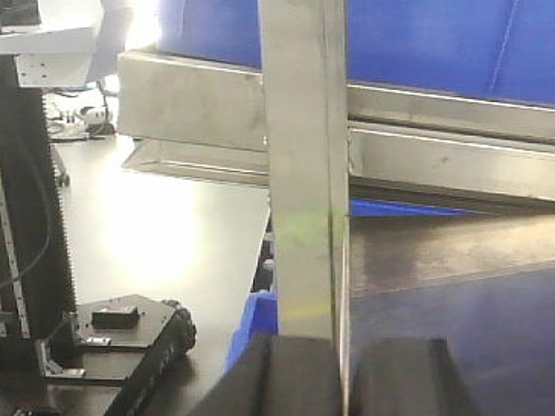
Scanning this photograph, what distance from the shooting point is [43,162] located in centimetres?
141.4

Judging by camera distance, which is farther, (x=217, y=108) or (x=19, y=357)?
(x=19, y=357)

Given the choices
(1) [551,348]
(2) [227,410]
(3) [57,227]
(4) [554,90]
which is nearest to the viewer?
(2) [227,410]

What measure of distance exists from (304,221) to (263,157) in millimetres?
110

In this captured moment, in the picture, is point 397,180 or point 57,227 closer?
point 397,180

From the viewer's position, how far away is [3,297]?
4.894 feet

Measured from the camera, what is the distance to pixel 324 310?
21.49 inches

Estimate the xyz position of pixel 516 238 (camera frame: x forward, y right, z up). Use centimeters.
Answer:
(56.0, 18.1, -2.3)

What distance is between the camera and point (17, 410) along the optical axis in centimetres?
148.6

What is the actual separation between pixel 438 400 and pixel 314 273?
1.538 feet

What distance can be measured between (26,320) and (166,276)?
84.6 centimetres

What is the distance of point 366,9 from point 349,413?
2.010ft

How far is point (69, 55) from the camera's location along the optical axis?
1.17 metres

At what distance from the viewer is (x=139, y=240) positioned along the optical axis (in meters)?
2.65

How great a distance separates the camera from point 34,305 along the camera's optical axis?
4.935 feet

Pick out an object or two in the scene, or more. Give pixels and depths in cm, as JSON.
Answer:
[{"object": "tall column", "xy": [19, 215], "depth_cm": 140.9}]

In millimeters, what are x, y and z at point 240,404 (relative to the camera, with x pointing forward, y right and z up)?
(93, -5, -24)

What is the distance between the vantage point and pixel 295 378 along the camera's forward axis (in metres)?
0.10
